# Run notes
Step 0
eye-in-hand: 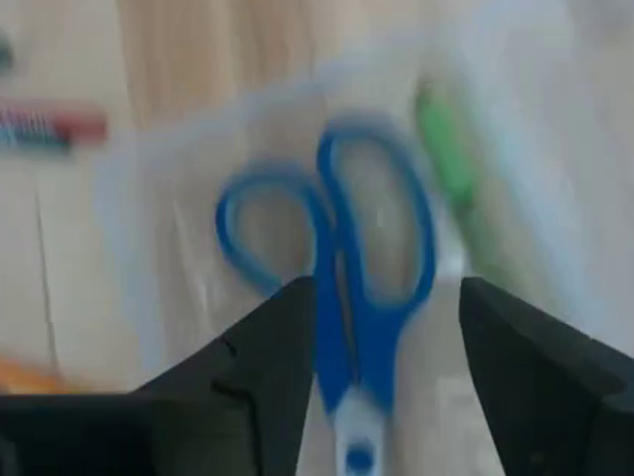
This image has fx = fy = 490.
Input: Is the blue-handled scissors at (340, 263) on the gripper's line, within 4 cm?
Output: yes
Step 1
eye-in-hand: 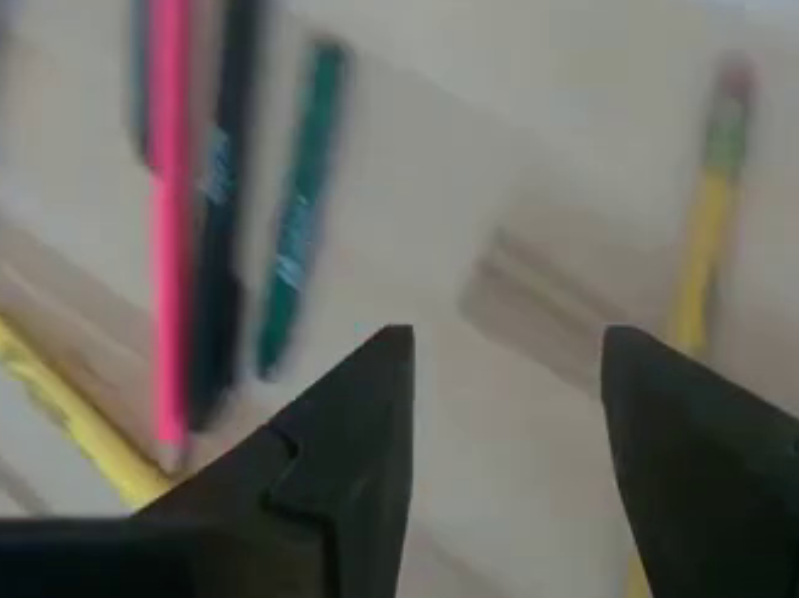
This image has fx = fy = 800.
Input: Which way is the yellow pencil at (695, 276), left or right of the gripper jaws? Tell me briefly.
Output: That's right.
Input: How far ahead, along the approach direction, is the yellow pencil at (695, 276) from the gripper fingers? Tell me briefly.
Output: Close to 5.9 cm.
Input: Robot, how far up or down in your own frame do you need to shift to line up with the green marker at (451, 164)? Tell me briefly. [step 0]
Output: It's 1.0 cm up.
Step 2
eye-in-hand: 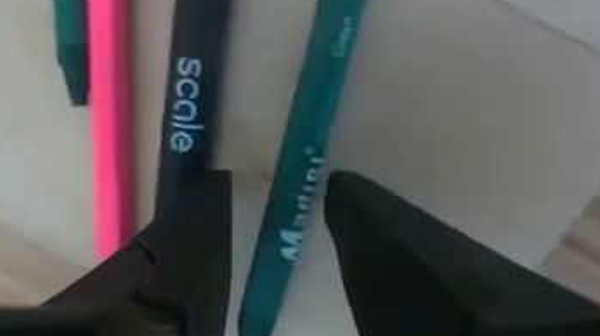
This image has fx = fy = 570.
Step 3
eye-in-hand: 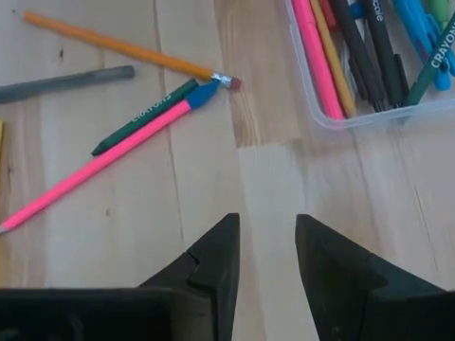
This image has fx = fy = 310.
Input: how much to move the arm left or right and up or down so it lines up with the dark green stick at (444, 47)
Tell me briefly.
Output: Just 11.6 cm to the right and 6.2 cm up.
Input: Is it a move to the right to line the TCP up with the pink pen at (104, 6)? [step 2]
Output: no
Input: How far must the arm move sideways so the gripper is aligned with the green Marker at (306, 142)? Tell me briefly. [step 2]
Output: I'd say 0.2 cm to the right.
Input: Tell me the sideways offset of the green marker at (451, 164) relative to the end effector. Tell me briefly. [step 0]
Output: 2.9 cm to the right.
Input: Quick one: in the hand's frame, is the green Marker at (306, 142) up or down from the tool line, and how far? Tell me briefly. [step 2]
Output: Offset is 1.4 cm up.
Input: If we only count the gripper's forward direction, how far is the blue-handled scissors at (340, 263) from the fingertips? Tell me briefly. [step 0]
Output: 6.3 cm along the approach axis.
